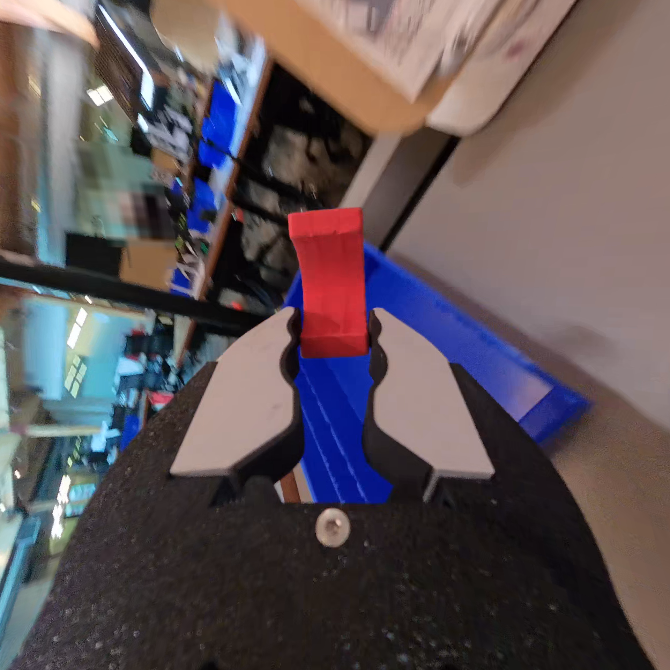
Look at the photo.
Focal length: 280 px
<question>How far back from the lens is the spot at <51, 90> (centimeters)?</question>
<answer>413.7 cm</answer>
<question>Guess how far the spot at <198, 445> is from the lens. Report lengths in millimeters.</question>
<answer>67 mm</answer>
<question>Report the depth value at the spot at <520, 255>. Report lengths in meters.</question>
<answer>0.252 m</answer>
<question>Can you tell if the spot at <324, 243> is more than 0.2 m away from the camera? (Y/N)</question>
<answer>N</answer>
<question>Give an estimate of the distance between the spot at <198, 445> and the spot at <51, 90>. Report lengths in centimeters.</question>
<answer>684.3 cm</answer>
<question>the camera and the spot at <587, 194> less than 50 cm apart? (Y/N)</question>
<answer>Y</answer>
